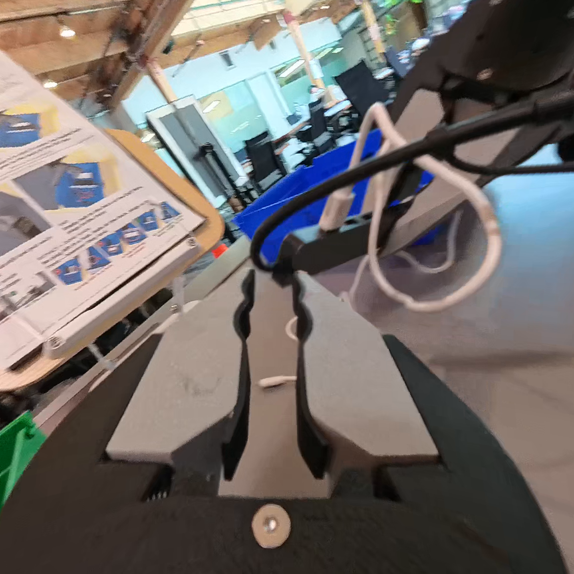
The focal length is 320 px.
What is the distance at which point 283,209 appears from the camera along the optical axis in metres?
0.136

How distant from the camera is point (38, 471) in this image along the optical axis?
5.7cm

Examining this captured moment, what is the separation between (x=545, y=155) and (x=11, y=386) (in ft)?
2.095

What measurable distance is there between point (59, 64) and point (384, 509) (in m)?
6.497

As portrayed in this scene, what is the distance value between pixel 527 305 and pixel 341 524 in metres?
0.239

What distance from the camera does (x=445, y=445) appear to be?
6.5 cm

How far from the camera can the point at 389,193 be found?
0.722 feet

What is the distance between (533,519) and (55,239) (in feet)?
1.512

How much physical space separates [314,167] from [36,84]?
44.7 cm

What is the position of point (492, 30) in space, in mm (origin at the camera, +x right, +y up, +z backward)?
(113, 141, -191)

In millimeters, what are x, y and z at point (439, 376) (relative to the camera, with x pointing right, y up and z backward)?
(100, -60, -214)

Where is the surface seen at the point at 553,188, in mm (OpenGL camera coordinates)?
(261, 95, -333)

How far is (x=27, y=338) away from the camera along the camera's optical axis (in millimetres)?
321

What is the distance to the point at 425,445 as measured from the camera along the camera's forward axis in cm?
6.5

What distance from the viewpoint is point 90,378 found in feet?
1.785

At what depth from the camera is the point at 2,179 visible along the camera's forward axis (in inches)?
15.16

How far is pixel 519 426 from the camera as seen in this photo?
6.55 inches

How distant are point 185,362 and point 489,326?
0.726ft
